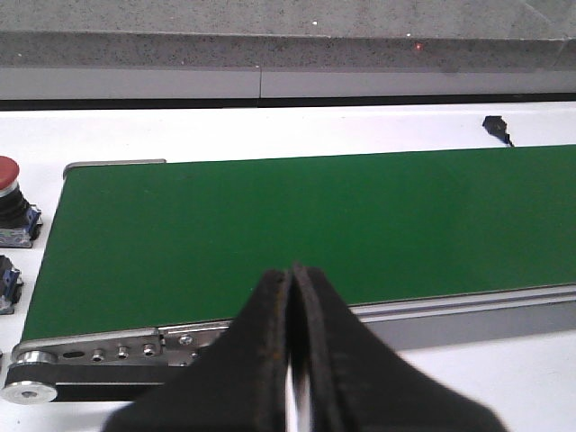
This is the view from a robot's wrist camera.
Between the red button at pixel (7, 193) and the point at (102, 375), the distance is 6.9 inches.
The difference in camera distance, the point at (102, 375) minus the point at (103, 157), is -8.4 inches.
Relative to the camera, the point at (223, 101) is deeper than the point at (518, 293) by 9.8 inches.
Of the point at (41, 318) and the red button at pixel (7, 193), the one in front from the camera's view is the point at (41, 318).
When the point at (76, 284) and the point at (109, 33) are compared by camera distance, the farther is the point at (109, 33).
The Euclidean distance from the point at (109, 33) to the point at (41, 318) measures 12.5 inches.
